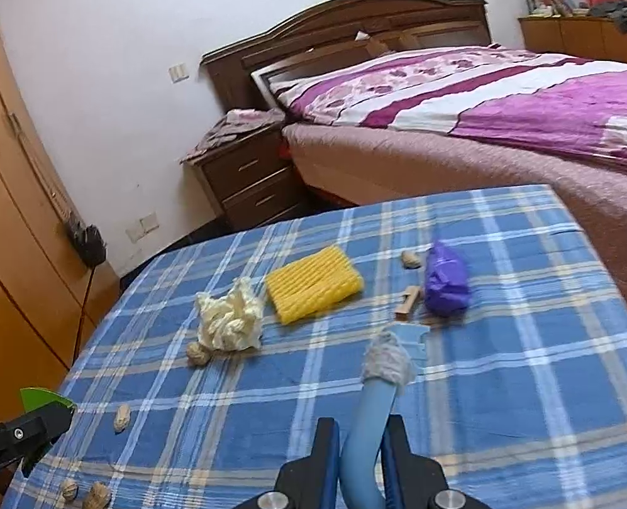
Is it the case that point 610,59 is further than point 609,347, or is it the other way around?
point 610,59

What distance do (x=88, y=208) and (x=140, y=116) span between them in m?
0.533

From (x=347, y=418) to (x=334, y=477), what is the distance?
0.138 meters

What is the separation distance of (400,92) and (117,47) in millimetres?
1426

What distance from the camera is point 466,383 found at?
0.207 m

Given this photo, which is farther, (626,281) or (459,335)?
(626,281)

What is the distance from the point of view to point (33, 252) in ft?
3.172

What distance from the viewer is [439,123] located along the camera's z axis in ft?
3.324

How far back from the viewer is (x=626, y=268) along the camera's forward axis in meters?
0.527

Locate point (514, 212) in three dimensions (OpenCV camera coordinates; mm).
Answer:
(201, -50, 356)

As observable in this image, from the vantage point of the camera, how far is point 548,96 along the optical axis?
957 mm

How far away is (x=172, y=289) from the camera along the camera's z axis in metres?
0.465

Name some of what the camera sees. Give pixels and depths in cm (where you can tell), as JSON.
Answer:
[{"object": "purple wrapper", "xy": [447, 277], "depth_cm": 26.2}, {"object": "purple quilt", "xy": [575, 107]}, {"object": "crumpled pale wrapper", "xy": [229, 315], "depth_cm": 30.4}, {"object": "nightstand", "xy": [243, 176], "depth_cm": 176.3}, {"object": "yellow sponge", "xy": [310, 284], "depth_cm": 33.7}]

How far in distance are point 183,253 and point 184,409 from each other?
0.320 m

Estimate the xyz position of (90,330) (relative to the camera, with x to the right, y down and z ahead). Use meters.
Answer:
(-0.760, 0.215, 1.132)

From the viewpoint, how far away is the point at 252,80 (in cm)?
193.4

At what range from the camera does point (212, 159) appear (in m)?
1.682

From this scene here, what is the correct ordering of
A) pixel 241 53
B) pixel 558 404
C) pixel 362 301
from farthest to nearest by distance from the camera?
pixel 241 53, pixel 362 301, pixel 558 404
